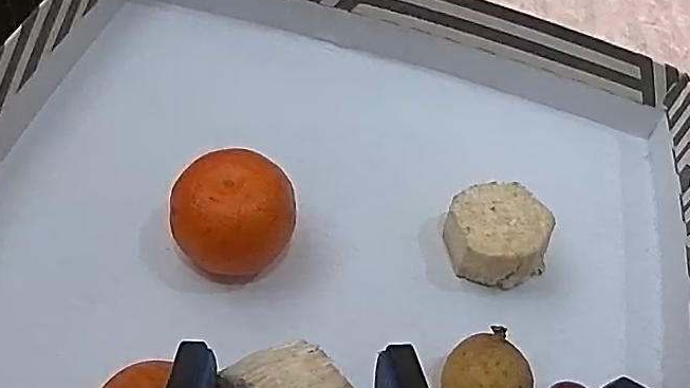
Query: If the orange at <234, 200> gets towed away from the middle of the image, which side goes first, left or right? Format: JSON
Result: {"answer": "left"}
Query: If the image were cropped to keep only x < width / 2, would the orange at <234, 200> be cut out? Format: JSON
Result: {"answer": "no"}
